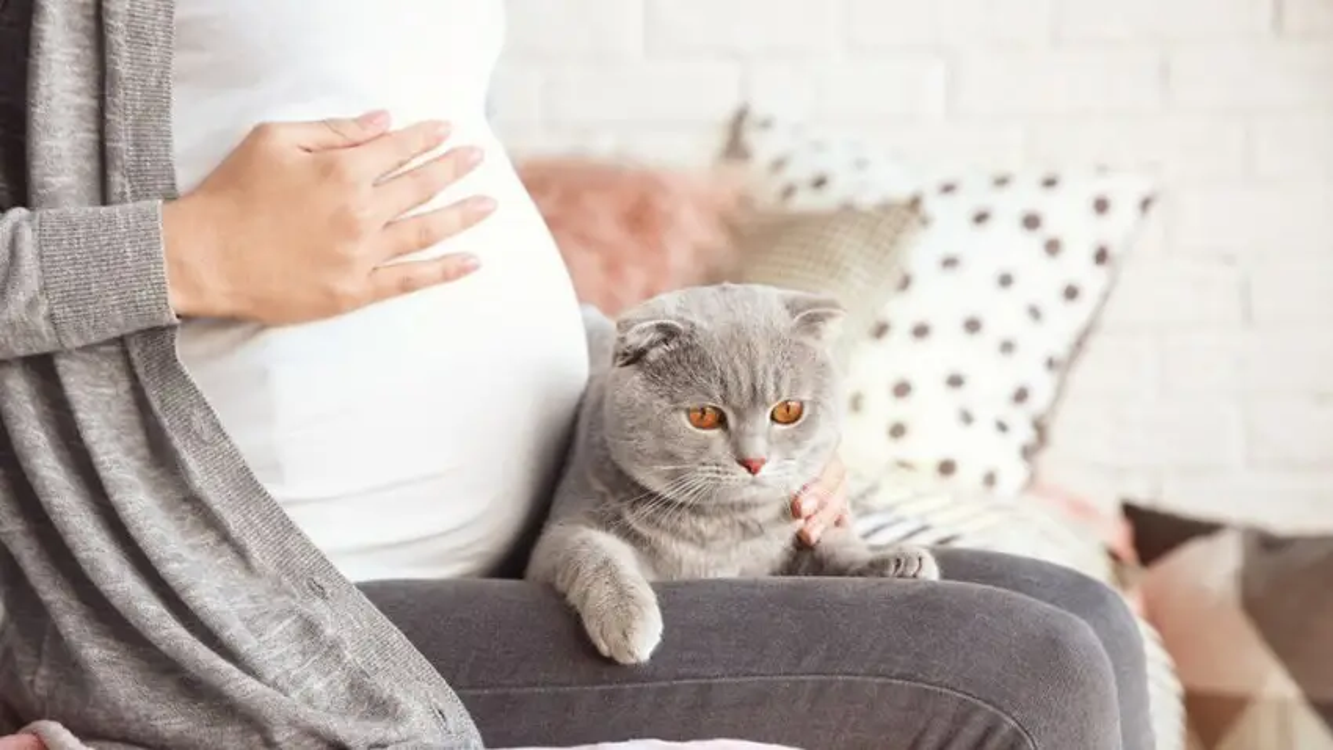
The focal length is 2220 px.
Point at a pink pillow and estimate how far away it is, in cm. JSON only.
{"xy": [634, 225], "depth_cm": 209.1}
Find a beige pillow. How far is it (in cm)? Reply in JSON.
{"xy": [831, 256], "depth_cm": 198.1}
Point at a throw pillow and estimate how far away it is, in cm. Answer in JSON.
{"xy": [958, 297], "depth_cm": 200.6}
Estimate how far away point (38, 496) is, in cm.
138.2
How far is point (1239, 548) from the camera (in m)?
2.00
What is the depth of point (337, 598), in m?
1.38
